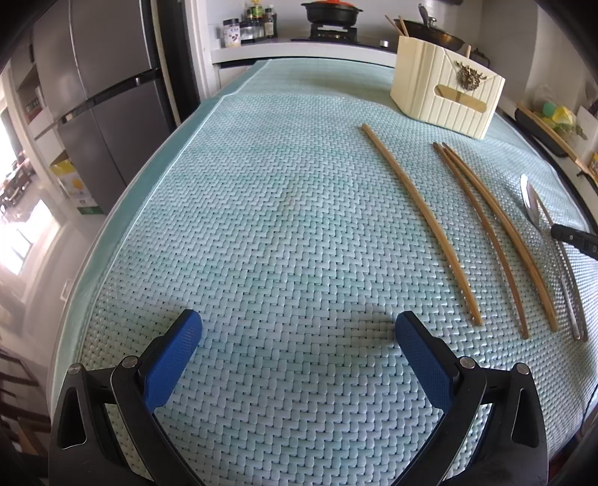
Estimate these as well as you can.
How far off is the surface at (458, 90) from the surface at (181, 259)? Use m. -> 0.381
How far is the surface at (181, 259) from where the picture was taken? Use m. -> 0.133
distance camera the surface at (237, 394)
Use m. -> 0.089
